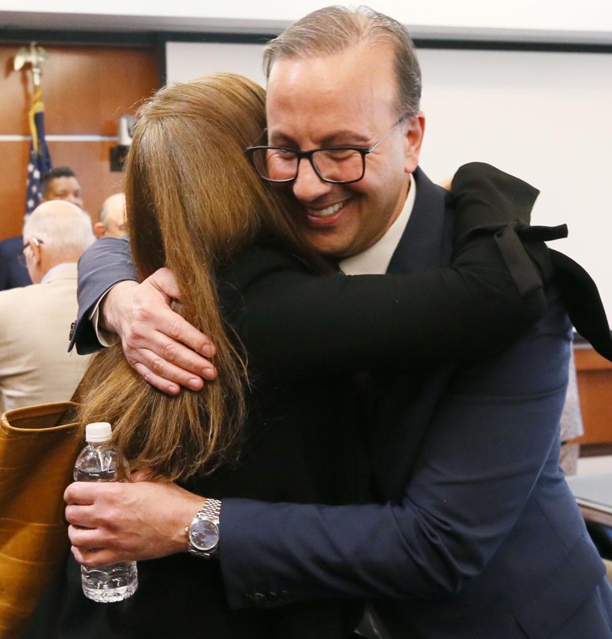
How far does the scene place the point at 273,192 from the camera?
1.24 m

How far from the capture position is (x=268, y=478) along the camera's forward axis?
1.16 meters

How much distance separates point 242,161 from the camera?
1.20 metres

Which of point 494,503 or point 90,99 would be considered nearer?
point 494,503

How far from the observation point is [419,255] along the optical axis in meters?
1.27

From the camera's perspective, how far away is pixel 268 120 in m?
1.27

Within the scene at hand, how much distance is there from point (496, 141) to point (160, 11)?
7.11 ft

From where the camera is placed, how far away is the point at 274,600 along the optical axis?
1.14 m

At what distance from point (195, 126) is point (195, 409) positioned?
0.40m

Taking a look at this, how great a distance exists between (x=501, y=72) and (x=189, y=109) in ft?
14.3

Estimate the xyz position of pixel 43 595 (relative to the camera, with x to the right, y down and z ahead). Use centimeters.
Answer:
(-38, 40, 120)

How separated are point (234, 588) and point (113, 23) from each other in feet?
13.8

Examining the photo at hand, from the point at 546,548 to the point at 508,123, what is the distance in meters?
4.35

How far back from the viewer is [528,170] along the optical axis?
5.27m

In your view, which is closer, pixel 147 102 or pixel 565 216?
pixel 147 102

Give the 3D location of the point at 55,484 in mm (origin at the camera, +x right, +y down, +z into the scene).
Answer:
(-354, 233, 1180)

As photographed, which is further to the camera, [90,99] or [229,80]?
[90,99]

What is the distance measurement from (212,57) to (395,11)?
3.50 ft

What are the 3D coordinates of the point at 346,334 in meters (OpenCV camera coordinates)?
(0.05, 0.02, 1.10)

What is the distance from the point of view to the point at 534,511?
1264 millimetres

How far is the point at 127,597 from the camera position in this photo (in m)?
1.13
